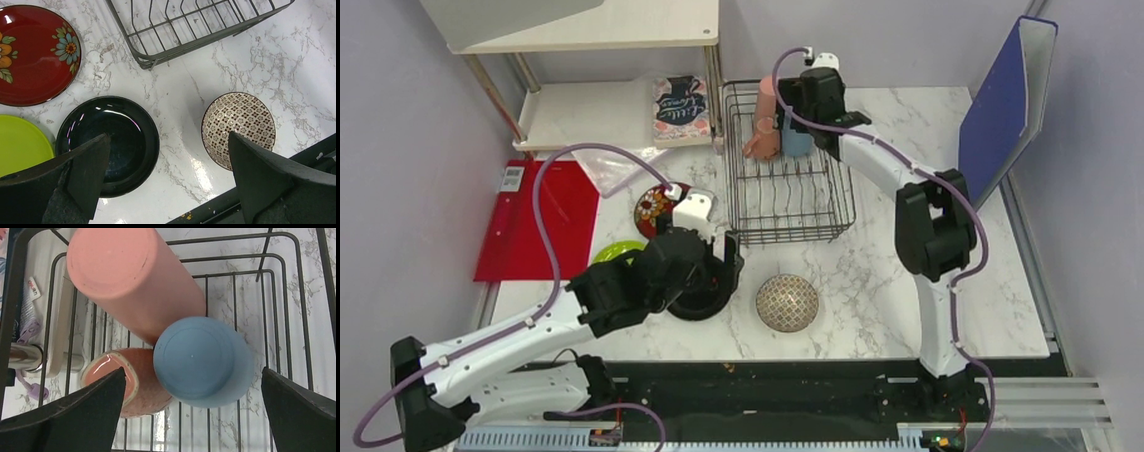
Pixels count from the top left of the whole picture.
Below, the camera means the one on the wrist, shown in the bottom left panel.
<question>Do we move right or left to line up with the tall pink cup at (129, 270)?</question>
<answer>Left, no doubt.</answer>
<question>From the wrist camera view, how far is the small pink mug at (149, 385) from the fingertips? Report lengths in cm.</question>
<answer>4.9 centimetres in a straight line.</answer>
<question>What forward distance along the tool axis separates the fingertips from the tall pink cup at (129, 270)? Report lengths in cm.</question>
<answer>4.2 centimetres.</answer>
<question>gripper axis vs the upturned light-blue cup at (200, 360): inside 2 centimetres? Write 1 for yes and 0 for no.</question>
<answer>1</answer>
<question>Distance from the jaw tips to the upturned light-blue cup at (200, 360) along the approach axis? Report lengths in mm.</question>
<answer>5 millimetres more.</answer>
